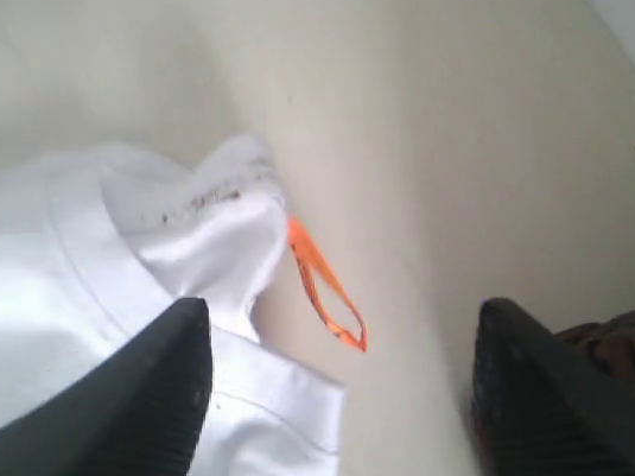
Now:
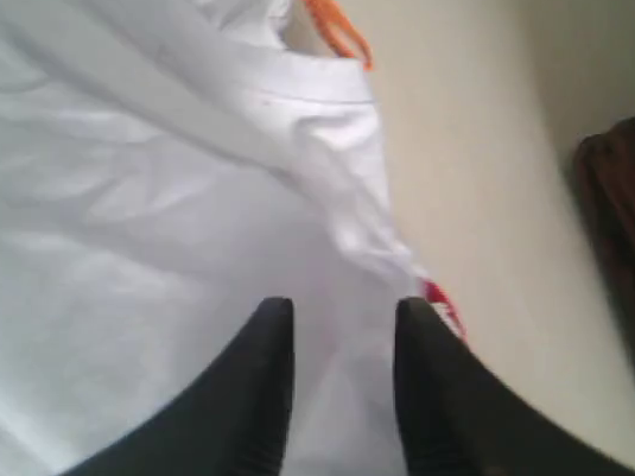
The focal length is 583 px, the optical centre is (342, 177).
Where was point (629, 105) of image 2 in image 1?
[574, 269]
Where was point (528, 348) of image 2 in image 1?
out of view
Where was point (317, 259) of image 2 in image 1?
out of view
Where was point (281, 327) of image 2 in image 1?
on the gripper
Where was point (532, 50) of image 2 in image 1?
[438, 216]
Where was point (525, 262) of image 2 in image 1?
out of view
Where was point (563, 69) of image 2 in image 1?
[480, 235]
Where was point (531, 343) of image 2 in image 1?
out of view
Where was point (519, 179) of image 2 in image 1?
[414, 420]
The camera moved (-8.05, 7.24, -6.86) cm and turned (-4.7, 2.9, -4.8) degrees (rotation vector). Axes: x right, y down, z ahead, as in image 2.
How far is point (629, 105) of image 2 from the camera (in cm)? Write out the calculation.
In image 1: (574, 269)
Lens distortion: small
With the camera's turn undone = (574, 269) rotated by (4.7, -2.9, 4.8) degrees = (532, 237)
Disparity in y = 237 - 105 = 132 px
Pixels from centre = 237 - 177 = 60 px
Depth = (focal length * move down - pixels from centre * move ahead) / disparity = (583 * 7.24 - 60 * (-6.86)) / 132 = (4220.92 - (-411.6)) / 132 = 4632.52 / 132 = 35.1 cm
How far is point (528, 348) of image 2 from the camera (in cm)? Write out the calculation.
In image 1: out of view, so can't triangulate
Estimated depth ≈ 25.6 cm
